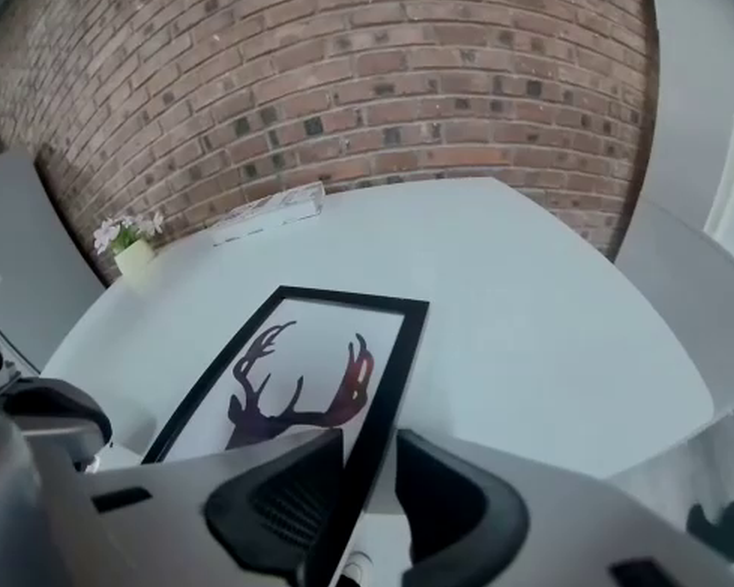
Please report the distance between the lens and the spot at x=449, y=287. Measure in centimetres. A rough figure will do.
around 22 centimetres

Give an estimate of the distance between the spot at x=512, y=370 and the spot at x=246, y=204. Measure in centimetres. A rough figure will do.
around 67 centimetres

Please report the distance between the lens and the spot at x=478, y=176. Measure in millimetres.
around 553 millimetres

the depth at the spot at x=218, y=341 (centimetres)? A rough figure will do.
around 21 centimetres

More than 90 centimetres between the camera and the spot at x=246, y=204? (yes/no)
no

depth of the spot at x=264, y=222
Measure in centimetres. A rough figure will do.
around 45 centimetres

